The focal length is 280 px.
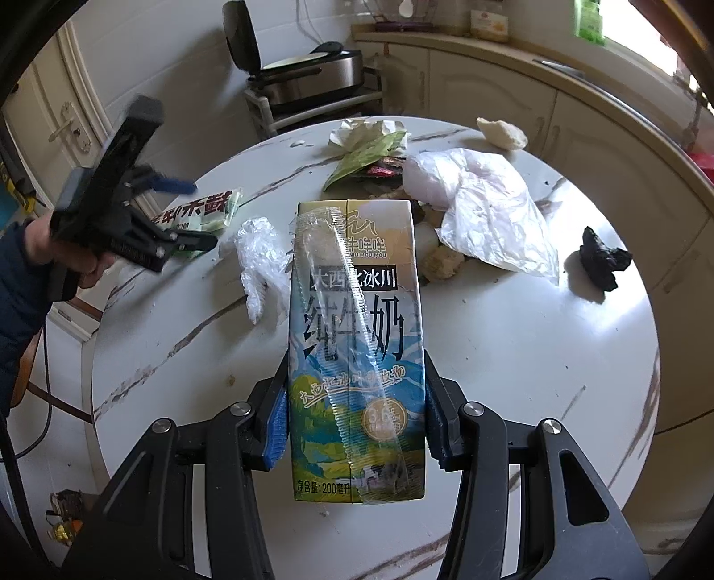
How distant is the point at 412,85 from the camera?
0.75 m

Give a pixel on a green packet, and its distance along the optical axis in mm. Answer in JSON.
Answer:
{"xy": [366, 156], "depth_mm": 236}

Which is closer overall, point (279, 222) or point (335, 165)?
point (279, 222)

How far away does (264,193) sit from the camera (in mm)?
271

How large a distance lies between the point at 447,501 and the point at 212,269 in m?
0.24

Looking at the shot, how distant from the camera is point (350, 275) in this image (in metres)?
0.10

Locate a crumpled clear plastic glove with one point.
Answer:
(261, 268)

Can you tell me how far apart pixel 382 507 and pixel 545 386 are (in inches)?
4.77

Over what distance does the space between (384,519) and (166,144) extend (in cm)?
127.5

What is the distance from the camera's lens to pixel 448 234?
134 mm

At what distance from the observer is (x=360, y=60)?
2.261 feet

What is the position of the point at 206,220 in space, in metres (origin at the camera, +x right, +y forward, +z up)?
(-0.140, 0.235, 0.067)

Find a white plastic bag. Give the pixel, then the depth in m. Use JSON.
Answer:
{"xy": [487, 210], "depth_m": 0.144}

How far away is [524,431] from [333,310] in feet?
0.26

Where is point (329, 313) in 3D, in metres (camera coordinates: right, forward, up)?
(-0.008, 0.097, -0.009)

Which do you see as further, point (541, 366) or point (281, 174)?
point (281, 174)

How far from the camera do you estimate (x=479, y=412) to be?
73 mm

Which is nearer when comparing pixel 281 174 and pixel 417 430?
pixel 417 430

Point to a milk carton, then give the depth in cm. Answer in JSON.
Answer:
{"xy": [355, 330], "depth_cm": 9.5}

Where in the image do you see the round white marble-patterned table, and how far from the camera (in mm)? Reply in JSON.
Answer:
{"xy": [513, 357], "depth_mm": 149}

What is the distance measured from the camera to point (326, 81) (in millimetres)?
689

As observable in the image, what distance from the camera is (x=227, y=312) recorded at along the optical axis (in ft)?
0.63
